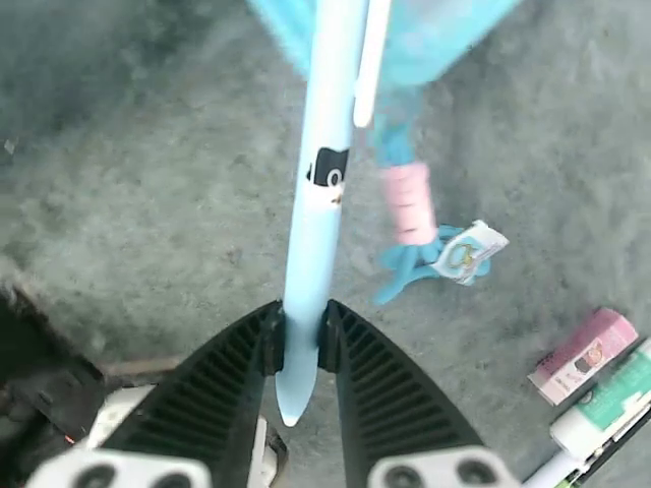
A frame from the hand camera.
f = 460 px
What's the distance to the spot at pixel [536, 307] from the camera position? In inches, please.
It's about 10.0 in away.
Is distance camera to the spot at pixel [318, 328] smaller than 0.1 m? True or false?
False
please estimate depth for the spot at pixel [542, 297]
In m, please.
0.253 m.
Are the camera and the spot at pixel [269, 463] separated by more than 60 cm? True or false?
False
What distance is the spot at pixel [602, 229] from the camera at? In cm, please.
Maybe 24.5 cm.
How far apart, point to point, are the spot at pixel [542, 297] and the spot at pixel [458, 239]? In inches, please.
Straight line: 2.4 in.
